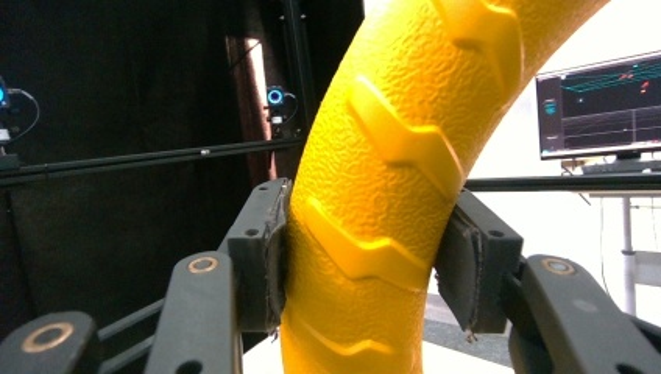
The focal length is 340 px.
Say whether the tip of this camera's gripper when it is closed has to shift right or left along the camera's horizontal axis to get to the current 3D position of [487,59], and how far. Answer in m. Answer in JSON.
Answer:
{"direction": "right", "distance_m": 0.019}

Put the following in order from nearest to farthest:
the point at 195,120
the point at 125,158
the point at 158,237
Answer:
the point at 125,158 → the point at 158,237 → the point at 195,120

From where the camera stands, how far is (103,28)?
102.2 cm

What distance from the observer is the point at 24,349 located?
49 mm

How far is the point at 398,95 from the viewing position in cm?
6.3

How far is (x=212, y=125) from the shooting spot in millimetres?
1287

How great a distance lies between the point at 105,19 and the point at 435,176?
129.5 cm

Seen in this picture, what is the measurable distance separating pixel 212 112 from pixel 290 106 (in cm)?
34.0

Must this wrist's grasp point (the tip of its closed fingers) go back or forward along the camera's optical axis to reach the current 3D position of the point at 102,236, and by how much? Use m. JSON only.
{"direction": "forward", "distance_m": 0.918}

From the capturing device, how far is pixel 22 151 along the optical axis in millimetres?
890

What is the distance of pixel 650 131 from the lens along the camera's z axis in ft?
3.980

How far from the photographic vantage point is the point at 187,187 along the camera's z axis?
1211 millimetres

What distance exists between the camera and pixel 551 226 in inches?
62.20

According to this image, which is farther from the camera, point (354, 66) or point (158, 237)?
point (158, 237)

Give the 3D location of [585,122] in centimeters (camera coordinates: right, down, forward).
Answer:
(100.3, -25.3, 131.9)

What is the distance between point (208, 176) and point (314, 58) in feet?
2.289

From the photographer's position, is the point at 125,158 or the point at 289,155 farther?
the point at 289,155

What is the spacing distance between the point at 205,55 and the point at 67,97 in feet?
1.564

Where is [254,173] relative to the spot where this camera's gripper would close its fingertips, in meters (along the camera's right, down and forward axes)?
(-0.327, -0.061, 1.329)

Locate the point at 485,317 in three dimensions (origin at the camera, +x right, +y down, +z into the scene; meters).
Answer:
(0.034, 0.029, 0.074)

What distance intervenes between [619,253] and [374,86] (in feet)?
5.579

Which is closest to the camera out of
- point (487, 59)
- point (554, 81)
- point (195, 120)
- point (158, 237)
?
point (487, 59)

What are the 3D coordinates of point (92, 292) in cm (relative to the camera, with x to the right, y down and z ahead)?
(-71.7, 32.0, 101.7)

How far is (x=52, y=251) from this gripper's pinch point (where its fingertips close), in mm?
1166

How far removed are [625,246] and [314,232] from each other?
1.678 meters

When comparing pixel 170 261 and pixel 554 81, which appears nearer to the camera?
pixel 170 261

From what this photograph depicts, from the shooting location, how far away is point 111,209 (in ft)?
3.429
